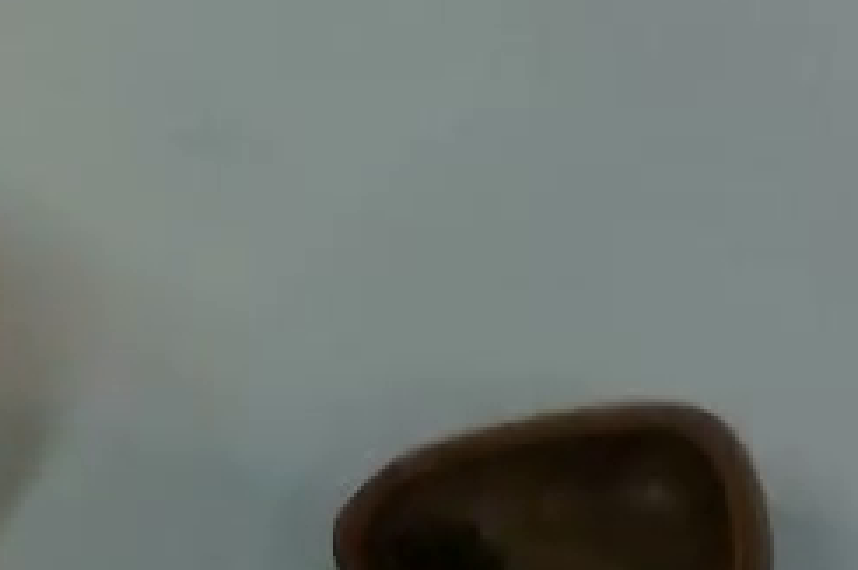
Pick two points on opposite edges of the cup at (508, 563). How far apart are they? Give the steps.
Physical span: about 9.3 cm
Endpoints: (337, 563), (768, 563)
Span in pixels = 768 - 337 = 431 px
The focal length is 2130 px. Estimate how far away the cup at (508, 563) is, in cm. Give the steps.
Distance from the camera = focal length * physical span / span in pixels = 2130 * 9.3 / 431 = 46.0 cm
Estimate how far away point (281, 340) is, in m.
0.529
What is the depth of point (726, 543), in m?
0.462
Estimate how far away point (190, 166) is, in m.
0.561
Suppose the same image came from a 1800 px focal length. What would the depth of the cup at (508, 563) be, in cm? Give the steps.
Distance from the camera = focal length * physical span / span in pixels = 1800 * 9.3 / 431 = 38.8 cm
